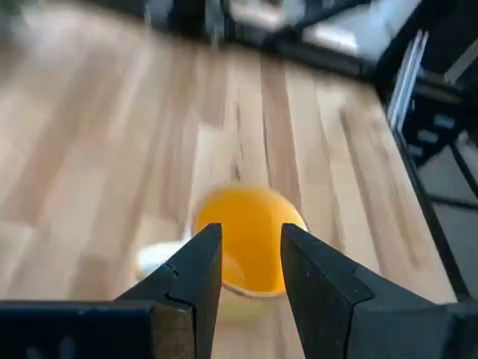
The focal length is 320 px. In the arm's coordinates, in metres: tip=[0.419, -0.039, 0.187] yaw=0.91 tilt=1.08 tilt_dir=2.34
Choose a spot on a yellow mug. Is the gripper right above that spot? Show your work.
Yellow mug: pixel (244, 234)
Going straight down, the gripper lands: below the picture
Error right in the picture ≈ 0.036 m
Error up in the picture ≈ 0.080 m
Picture right, in the arm's axes = (cos(yaw), sin(yaw)) = (cos(0.91), sin(0.91)) = (0.614, 0.790)
Picture up, in the arm's axes = (-sin(yaw), cos(yaw)) = (-0.790, 0.614)
Move = error right × picture right + error up × picture up = 0.036 × (0.614, 0.790) + 0.080 × (-0.790, 0.614) = (-0.041, 0.078) m
Target = tip + move = (0.419, -0.039) + (-0.041, 0.078) = (0.378, 0.039) m
Length of the move = √((-0.041)² + 0.078²) = 0.088 m
Lined up (within 0.02 m)? 0.088 ≥ 0.02, so no
